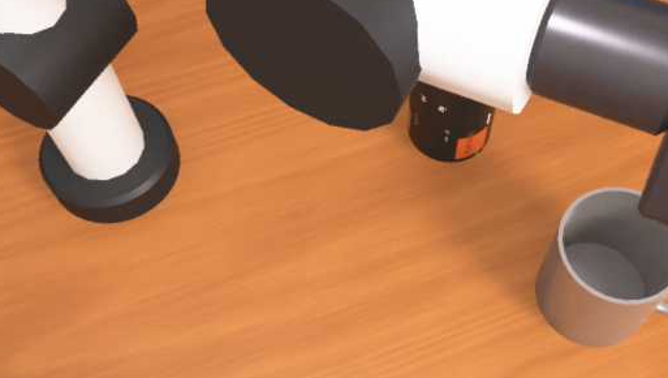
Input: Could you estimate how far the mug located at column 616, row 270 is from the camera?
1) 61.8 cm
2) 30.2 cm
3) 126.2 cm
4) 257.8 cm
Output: 1
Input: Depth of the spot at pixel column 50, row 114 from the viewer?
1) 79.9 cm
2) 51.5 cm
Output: 2
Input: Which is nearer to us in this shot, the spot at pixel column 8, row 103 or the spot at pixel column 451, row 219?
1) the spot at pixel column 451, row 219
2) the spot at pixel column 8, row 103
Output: 2
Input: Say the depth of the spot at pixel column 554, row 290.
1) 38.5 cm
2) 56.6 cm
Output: 2
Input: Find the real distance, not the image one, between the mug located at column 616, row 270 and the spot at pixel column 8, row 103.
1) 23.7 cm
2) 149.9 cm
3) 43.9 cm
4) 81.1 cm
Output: 3
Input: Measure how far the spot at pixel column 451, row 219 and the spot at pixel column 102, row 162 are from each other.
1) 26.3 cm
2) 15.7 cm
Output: 1
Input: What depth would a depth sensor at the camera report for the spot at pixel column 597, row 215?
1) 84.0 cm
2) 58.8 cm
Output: 2
